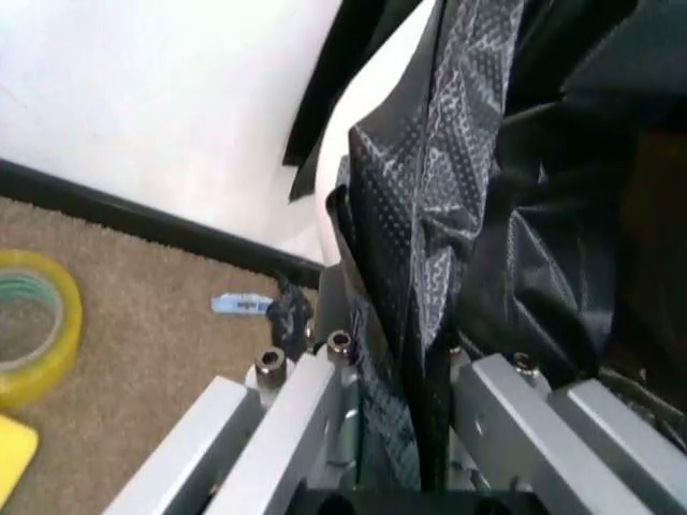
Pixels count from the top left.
- quick q: pixel (144, 329) under 19 cm from the cam? Write 1 for yes and 0 for no.
- 0
- distance camera the tape roll seen at (32, 337)
I need it in centimetres.
- 39.9 cm
- What's the camera depth reading for pixel (164, 82)? I need it in centimetres.
- 35.8 cm
